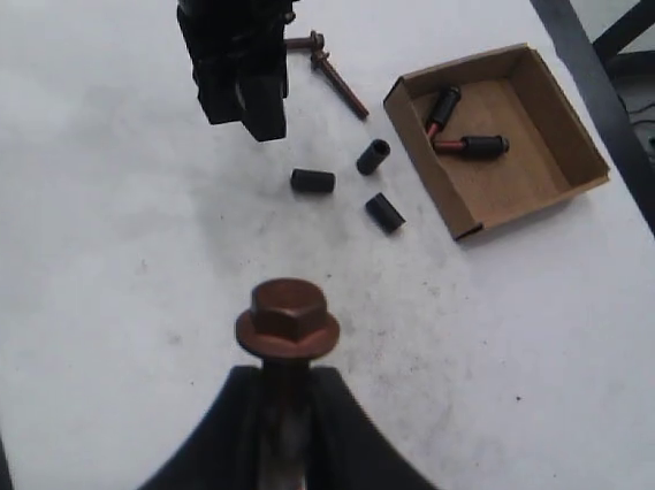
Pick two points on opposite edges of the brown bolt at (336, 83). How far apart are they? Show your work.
Real span ≈ 7.5 cm
Edges: (314, 51), (361, 120)
Span in pixels = √((361 - 314)² + (120 - 51)²) = 83 px
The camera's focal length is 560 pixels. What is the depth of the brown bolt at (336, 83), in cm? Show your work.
Depth = focal length × real span / span in pixels = 560 × 7.5 / 83 = 50.6 cm
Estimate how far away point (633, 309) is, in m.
0.522
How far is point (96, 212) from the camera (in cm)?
42.5
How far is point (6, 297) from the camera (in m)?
0.391
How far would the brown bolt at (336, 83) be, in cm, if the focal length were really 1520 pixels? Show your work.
Depth = focal length × real span / span in pixels = 1520 × 7.5 / 83 = 137.3 cm
